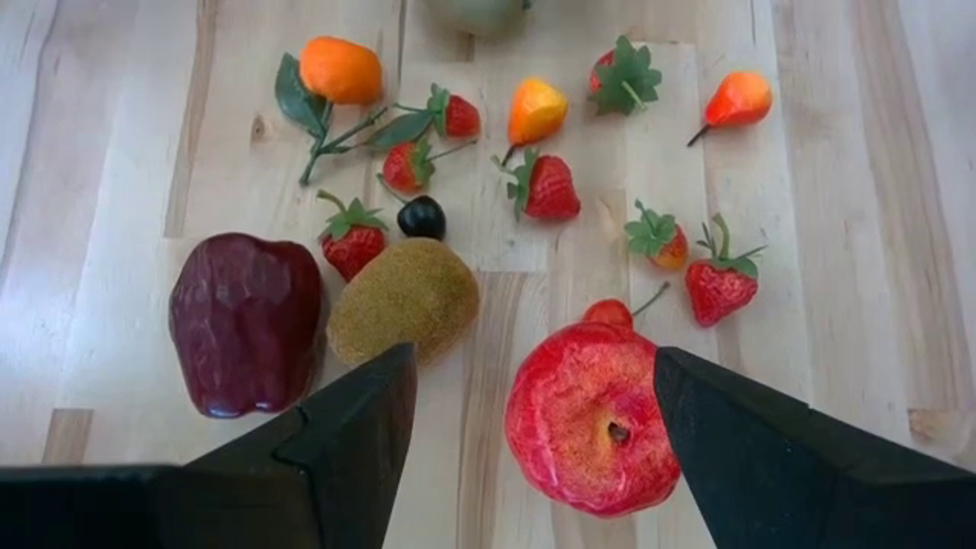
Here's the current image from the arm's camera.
Input: Planning a pinch grasp on the brown kiwi seen at <407, 299>: how wide is it? Use a full sentence.
Output: The brown kiwi seen at <407, 299> is roughly 0.068 m across.
Input: the depth at the large magenta-red fruit seen at <249, 292>? Use a full sentence.
Output: The large magenta-red fruit seen at <249, 292> has a depth from the camera of 0.209 m.
Input: Say the depth of the brown kiwi seen at <407, 299>. Use a full sentence.
Output: In this image, the depth of the brown kiwi seen at <407, 299> is roughly 0.212 m.
